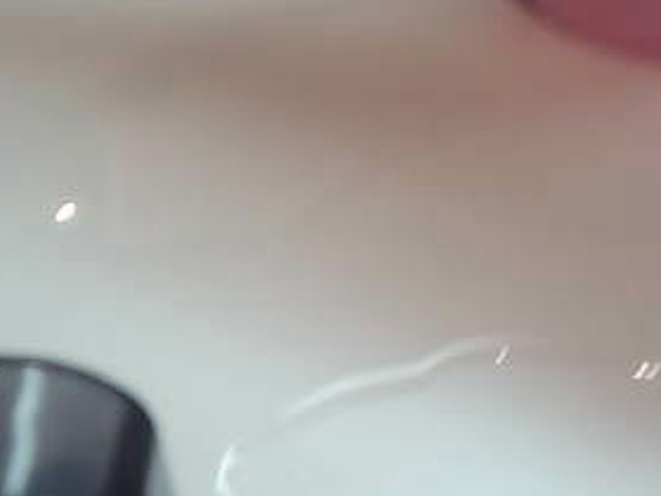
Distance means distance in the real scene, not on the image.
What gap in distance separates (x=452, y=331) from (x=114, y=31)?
0.497ft

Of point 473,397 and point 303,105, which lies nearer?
point 473,397

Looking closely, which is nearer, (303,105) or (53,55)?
(303,105)

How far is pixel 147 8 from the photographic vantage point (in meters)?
0.315

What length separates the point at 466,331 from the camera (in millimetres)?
214

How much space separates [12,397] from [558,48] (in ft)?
0.726

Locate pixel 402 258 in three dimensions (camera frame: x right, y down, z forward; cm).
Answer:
(1.5, 0.2, 23.0)

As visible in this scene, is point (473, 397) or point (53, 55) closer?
point (473, 397)

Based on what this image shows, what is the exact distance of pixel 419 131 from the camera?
255 millimetres

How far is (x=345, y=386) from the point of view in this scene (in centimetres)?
21.1

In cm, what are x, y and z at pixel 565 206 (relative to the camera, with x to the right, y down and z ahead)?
(5.0, -0.9, 23.0)

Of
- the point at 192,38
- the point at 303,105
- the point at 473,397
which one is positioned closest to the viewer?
the point at 473,397

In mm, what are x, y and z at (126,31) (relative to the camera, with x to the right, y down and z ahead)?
(-59, -62, 309)

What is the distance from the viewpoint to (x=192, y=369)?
0.729 ft

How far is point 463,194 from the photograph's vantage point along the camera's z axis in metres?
0.239

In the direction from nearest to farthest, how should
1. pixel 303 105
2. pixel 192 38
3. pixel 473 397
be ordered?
pixel 473 397, pixel 303 105, pixel 192 38

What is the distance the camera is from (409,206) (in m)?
0.239

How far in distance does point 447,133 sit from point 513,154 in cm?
1.8

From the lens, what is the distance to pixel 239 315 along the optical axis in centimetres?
22.9

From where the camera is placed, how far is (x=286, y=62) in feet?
0.930

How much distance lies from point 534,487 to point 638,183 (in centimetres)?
7.5

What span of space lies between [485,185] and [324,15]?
0.268ft

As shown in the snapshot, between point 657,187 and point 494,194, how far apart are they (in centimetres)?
3.4
